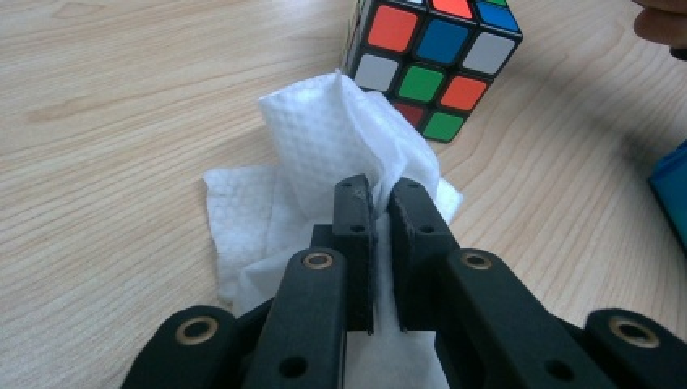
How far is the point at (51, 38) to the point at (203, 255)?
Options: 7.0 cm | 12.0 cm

12.0 cm

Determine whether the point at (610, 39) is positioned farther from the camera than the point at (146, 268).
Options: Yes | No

Yes

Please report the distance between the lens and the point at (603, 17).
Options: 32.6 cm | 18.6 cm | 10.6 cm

32.6 cm

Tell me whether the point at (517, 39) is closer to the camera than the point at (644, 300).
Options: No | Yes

Yes

